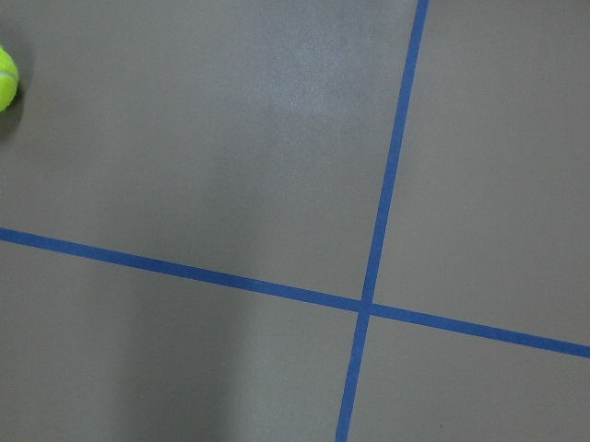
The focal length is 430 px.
Can you tell if the spot at pixel (431, 376) is more than 600 millimetres away from the camera? Write 1 for yes and 0 for no. 0
Say the depth of the spot at pixel (36, 177). Answer in millimeters. A rough figure will do. Leave out the unit. 355
Of the two, the spot at pixel (571, 15) and the spot at pixel (104, 414), which one is farther back? spot at pixel (571, 15)
